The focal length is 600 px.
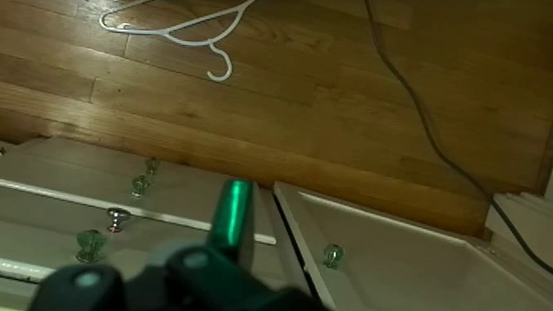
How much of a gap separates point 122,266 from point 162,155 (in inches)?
29.75

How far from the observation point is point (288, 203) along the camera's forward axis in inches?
46.13

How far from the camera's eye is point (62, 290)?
0.107 meters

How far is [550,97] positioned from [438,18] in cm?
35.5

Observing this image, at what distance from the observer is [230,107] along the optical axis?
1.396m

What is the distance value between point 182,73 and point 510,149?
83.0 centimetres

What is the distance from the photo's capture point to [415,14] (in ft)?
4.652

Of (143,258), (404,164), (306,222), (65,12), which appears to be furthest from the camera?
(404,164)

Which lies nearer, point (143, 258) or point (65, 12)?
point (143, 258)

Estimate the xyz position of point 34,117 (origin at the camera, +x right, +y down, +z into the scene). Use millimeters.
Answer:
(-533, -84, 1345)

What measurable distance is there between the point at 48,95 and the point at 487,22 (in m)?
1.040

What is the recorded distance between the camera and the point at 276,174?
143.1cm

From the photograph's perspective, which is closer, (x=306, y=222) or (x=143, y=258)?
(x=143, y=258)

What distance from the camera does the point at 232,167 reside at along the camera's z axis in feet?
4.645

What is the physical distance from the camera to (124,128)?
1373mm

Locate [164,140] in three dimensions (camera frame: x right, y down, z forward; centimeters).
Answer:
(-25.6, -3.4, 138.8)

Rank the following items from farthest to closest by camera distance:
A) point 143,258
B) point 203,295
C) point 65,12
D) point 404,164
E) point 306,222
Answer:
point 404,164
point 65,12
point 306,222
point 143,258
point 203,295

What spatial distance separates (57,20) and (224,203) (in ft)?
4.292

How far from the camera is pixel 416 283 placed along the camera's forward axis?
0.886 meters

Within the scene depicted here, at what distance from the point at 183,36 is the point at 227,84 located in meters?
0.146

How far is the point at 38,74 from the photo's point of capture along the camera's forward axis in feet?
4.382

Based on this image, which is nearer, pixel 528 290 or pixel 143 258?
pixel 143 258

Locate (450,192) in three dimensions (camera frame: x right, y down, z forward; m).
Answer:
(0.434, 0.092, 1.492)
